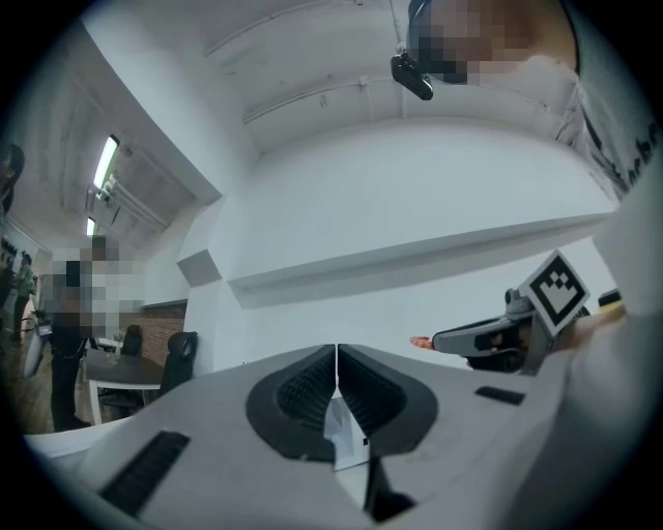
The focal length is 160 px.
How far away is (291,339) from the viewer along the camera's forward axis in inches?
30.34

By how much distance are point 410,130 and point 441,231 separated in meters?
1.137

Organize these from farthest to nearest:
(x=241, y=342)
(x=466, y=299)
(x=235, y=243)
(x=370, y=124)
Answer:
(x=370, y=124) > (x=235, y=243) > (x=241, y=342) > (x=466, y=299)

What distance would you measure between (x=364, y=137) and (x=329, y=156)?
399 millimetres

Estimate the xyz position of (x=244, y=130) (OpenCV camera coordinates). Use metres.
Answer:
(-0.935, -1.427, 1.233)

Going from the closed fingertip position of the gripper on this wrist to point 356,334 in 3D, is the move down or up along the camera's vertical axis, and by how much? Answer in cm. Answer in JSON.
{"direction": "down", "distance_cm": 28.4}

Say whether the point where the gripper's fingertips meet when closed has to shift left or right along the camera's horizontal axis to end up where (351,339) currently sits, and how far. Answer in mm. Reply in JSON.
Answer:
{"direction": "right", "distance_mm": 83}

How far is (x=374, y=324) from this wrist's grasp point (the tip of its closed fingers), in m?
0.658

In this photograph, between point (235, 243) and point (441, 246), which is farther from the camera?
point (235, 243)

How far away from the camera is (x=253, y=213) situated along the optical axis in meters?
1.053

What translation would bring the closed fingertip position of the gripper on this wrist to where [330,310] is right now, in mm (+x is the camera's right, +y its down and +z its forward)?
(-16, 184, 671)

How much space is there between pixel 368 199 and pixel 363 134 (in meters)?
0.917

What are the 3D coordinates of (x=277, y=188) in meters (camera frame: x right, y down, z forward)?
(-0.429, -0.584, 1.104)

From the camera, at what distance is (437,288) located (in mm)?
673

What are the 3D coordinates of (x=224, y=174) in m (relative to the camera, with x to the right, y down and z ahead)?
(-0.879, -0.730, 1.015)

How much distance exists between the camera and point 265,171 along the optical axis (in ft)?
4.286

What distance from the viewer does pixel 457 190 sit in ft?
2.267

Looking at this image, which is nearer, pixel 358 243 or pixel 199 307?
pixel 358 243

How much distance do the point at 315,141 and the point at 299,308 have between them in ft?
5.160

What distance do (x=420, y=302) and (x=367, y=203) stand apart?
0.578 m

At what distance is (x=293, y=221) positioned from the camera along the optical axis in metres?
0.895

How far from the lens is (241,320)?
0.890 m

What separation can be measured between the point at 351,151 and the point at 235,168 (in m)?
1.026

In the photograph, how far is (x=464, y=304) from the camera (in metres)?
0.601

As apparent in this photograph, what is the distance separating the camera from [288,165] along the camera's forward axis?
1232 millimetres

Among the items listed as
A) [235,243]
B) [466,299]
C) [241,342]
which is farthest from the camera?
[235,243]

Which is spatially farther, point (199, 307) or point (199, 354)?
point (199, 307)
